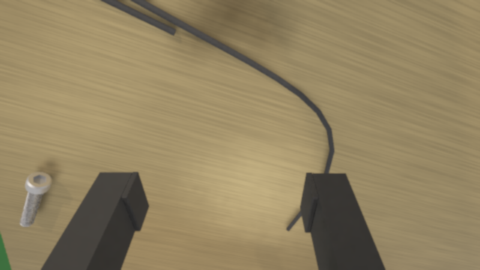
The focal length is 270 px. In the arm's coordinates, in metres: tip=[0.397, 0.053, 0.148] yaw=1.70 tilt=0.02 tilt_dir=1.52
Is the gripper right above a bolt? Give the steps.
Bolt: at (34, 195)
Going straight down, the gripper lands at: (228, 87)
Error right in the picture ≈ -0.180 m
Error up in the picture ≈ -0.099 m
Picture right, in the arm's axes = (cos(yaw), sin(yaw)) = (cos(1.70), sin(1.70)) = (-0.129, 0.992)
Picture up, in the arm's axes = (-sin(yaw), cos(yaw)) = (-0.992, -0.129)
Move = error right × picture right + error up × picture up = -0.180 × (-0.129, 0.992) + (-0.099) × (-0.992, -0.129) = (0.121, -0.166) m
Target = tip + move = (0.397, 0.053) + (0.121, -0.166) = (0.518, -0.113) m
Length of the move = √(0.121² + (-0.166)²) = 0.205 m
Lined up (within 0.02 m)? 0.205 ≥ 0.02, so no
